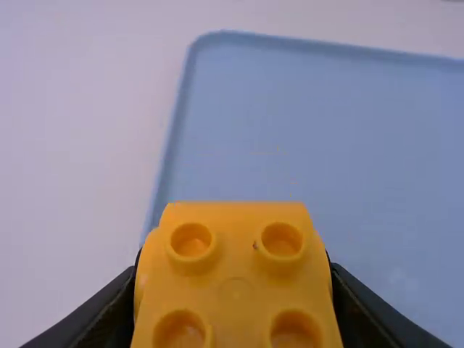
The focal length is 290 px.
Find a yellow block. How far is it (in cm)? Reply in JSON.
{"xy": [235, 272], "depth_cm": 7.3}
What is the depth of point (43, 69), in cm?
22.6
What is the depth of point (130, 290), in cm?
7.5
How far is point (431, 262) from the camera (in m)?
0.161
